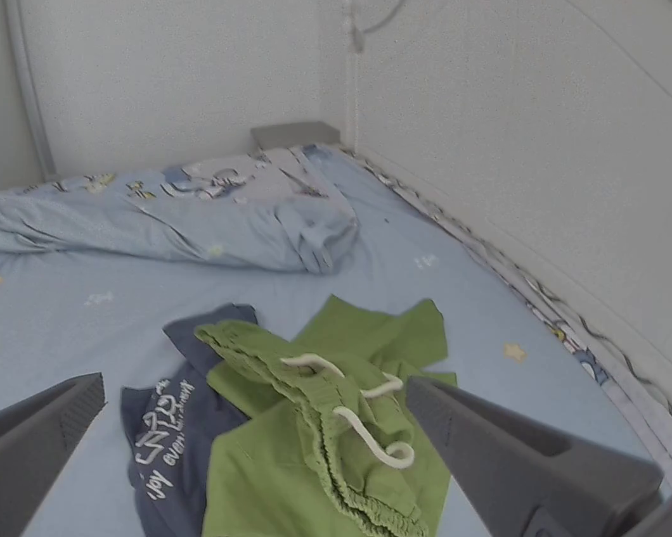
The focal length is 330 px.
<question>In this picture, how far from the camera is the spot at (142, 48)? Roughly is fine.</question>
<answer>Roughly 117 centimeters.</answer>
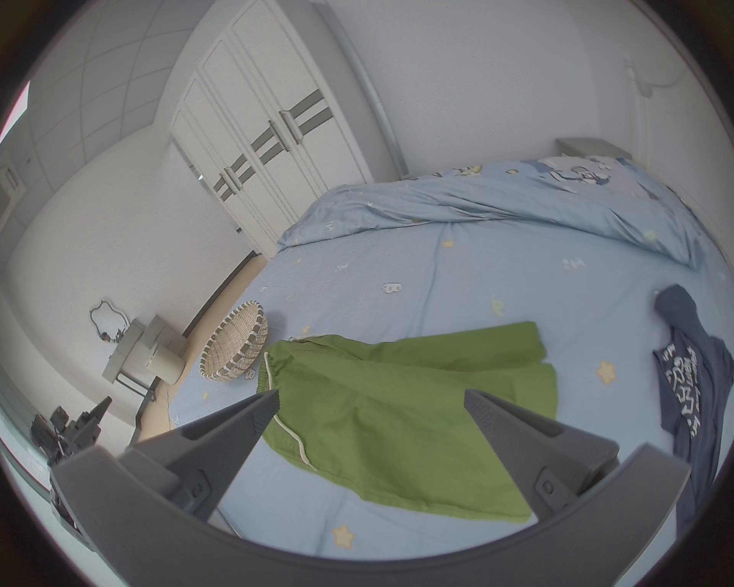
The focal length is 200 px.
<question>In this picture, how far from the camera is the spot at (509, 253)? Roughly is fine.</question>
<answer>Roughly 38 centimeters.</answer>
